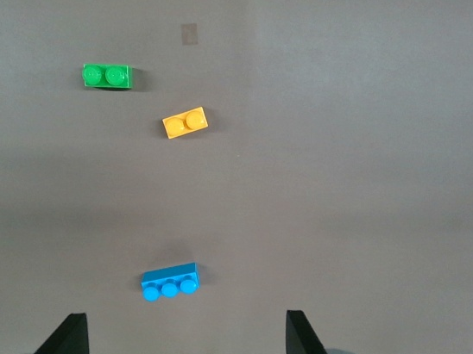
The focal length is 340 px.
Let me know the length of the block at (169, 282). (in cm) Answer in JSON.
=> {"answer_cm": 9.6}
